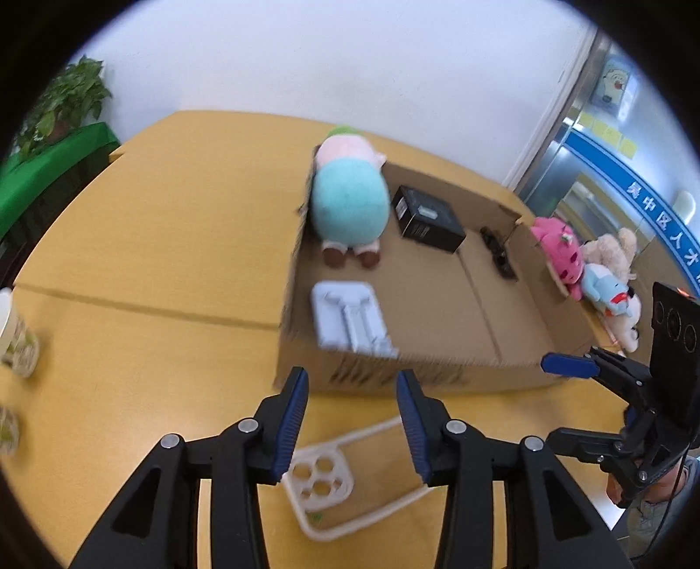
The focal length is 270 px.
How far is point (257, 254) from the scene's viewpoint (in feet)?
0.953

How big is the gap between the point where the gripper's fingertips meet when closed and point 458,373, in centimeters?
10.9

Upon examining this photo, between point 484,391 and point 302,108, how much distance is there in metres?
0.859

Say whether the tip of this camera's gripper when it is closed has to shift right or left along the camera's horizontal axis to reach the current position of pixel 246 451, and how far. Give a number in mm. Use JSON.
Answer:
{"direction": "left", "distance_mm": 31}

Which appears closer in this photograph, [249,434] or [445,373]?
[249,434]

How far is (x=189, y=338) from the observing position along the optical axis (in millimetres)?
209

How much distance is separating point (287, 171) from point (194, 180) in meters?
0.166

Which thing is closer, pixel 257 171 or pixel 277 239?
pixel 277 239

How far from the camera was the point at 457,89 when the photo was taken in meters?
0.631

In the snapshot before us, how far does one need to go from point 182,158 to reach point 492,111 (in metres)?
0.968

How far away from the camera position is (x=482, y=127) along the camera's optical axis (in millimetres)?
743

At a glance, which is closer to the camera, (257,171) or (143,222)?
(143,222)

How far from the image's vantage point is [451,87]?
0.626 metres

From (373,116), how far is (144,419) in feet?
3.018

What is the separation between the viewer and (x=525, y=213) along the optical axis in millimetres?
807

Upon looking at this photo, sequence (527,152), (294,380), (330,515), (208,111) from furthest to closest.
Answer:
(527,152), (208,111), (330,515), (294,380)

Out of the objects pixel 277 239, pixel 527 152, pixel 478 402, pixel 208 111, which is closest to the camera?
pixel 478 402

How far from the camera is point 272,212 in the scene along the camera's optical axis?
34.7cm

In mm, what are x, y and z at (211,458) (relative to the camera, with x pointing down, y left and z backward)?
(48, 43, -64)

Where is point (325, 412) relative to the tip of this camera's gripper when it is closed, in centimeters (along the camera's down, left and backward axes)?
(5.6, 2.2, -8.1)

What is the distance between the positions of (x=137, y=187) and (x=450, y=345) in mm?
518

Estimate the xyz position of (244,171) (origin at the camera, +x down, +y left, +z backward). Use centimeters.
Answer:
(-22.6, 18.6, -39.8)

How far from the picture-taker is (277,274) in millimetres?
281

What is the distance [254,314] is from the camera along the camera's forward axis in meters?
0.244

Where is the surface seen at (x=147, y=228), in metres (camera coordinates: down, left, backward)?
(-0.096, 0.263, -0.263)

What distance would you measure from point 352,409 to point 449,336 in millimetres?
149

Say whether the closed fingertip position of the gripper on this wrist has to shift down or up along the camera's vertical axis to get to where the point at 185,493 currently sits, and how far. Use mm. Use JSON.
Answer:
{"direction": "down", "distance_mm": 19}
